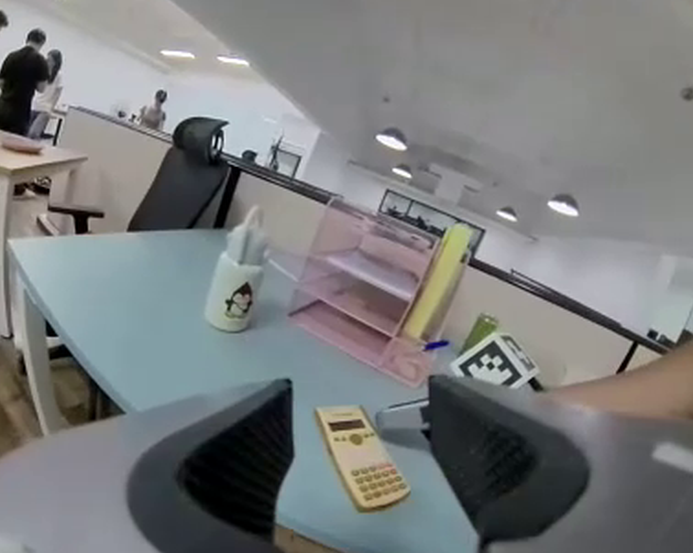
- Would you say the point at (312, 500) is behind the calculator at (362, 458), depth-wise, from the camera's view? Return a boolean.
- false
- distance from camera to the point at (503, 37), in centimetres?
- 205.7 centimeters, roughly.
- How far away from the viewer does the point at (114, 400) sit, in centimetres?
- Somewhere near 26.0 centimeters.
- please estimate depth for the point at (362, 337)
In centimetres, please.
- Roughly 65.8 centimeters.
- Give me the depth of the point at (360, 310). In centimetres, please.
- The point at (360, 310) sits about 59.1 centimeters away.
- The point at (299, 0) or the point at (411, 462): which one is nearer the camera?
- It looks like the point at (411, 462) is nearer.
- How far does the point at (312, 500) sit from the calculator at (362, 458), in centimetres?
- approx 8.2 centimeters
